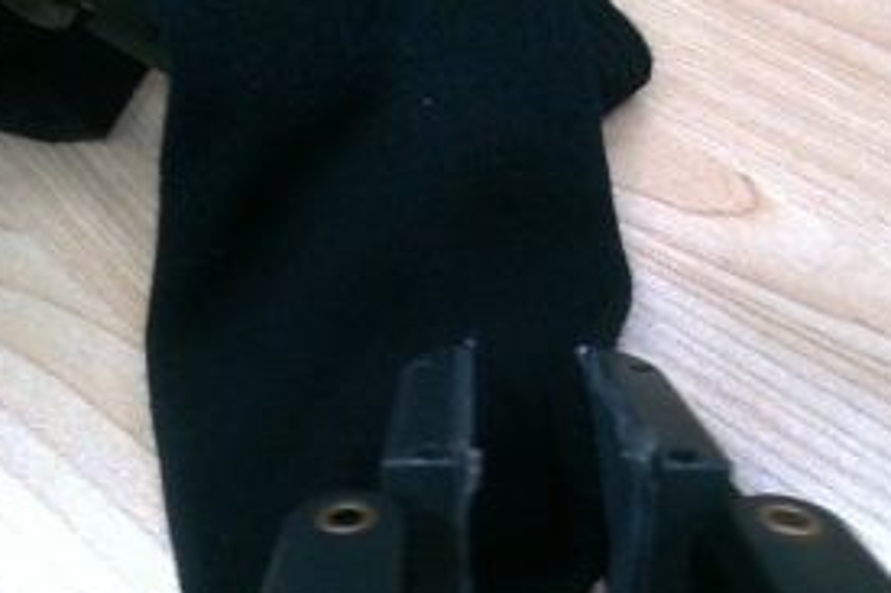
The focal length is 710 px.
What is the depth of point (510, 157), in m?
0.10
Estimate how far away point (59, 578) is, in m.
0.11
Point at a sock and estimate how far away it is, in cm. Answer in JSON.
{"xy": [387, 209], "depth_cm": 10.2}
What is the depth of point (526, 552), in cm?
9.1
